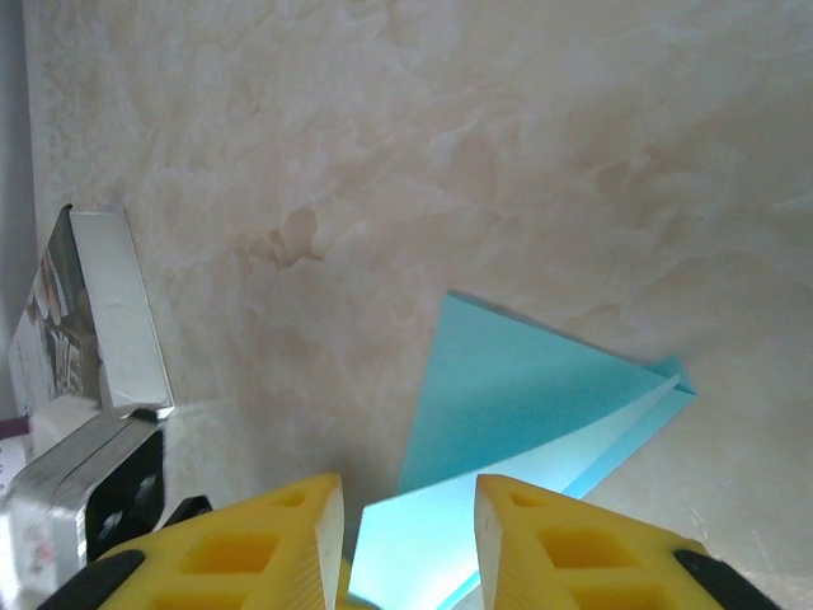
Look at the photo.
How far off is the paper at (x=521, y=395) from the hand's fingertips, in cm?
=> 8.2 centimetres
